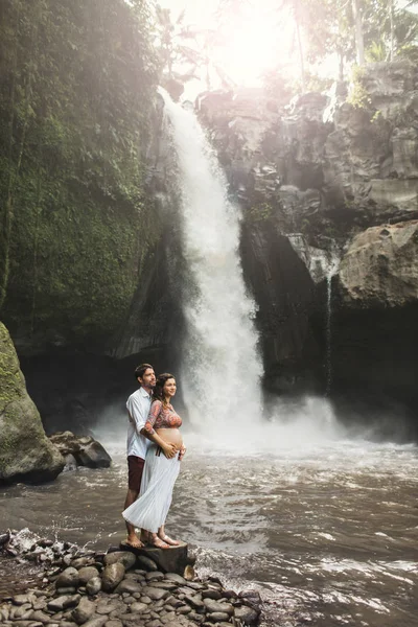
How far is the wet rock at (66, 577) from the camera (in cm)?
373.8
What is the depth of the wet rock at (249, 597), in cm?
388.7
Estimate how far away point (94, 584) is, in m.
3.673
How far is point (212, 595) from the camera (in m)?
3.748
